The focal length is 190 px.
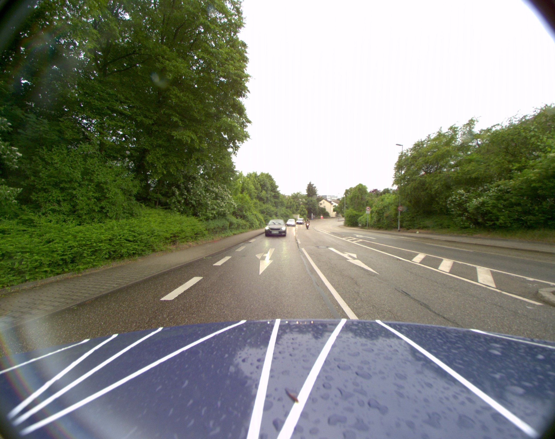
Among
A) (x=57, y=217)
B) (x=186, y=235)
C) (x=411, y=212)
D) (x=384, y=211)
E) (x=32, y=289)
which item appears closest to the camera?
(x=32, y=289)

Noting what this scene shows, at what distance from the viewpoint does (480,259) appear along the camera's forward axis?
8.33m

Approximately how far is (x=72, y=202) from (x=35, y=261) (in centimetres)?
222

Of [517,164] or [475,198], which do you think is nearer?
[517,164]

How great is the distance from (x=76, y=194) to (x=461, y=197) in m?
21.3

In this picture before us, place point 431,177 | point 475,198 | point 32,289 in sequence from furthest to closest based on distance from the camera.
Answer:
point 431,177, point 475,198, point 32,289

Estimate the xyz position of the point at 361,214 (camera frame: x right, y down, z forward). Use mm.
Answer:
(19096, -1583, 44910)

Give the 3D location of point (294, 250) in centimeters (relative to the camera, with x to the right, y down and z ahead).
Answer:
(89, 162, 1113)

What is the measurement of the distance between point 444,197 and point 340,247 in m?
11.5

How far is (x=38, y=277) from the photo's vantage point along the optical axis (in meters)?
4.51

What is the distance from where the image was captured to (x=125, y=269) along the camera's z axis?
6.39 m

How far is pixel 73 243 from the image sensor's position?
5.25 m

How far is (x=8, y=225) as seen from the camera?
16.7 ft

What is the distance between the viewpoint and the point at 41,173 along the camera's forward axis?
605 cm

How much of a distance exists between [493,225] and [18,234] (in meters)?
22.7

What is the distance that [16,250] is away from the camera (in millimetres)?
4205

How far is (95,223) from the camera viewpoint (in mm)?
6256

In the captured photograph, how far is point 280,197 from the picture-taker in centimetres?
6481

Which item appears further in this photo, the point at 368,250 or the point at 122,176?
the point at 368,250

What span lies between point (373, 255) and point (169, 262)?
8.71 meters

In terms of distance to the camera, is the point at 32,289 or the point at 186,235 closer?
the point at 32,289

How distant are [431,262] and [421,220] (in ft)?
52.1

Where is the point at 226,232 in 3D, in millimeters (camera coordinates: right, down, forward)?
(-4074, 819, 15202)
